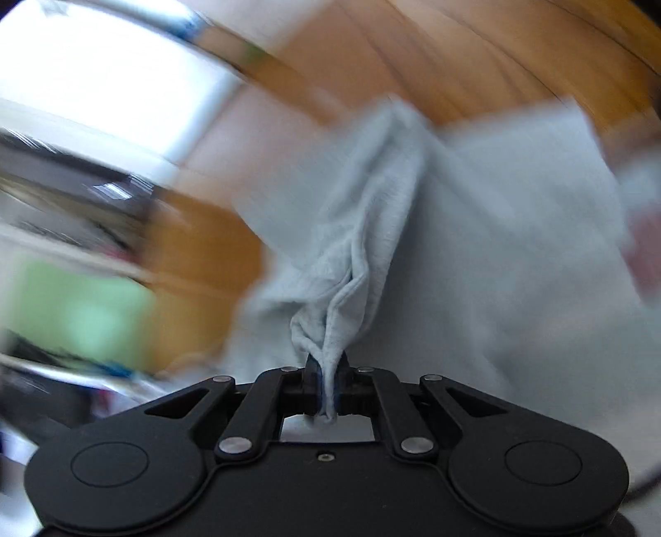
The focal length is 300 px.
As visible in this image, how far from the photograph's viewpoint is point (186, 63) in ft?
3.016

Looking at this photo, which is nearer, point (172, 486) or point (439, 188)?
point (172, 486)

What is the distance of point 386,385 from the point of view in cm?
8.7

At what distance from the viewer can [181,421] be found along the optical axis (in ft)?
0.207

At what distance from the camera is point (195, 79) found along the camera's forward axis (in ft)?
3.295

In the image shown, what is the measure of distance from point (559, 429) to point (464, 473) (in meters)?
0.031

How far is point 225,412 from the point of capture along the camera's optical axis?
0.079 meters

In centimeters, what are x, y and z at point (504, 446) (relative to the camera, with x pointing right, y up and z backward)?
(3.9, -3.3, -5.2)

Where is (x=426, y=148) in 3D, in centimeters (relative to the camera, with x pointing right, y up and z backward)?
(8.3, 11.6, -21.8)

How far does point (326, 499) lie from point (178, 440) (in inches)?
1.33

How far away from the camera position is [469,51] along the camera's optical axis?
21.9 centimetres

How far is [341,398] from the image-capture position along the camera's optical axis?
0.305 ft

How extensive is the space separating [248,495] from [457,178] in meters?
0.248

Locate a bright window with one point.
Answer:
(103, 83)

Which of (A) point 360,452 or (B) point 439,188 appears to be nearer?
(A) point 360,452

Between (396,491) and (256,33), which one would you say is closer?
(396,491)

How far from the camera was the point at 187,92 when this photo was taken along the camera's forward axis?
3.484 ft
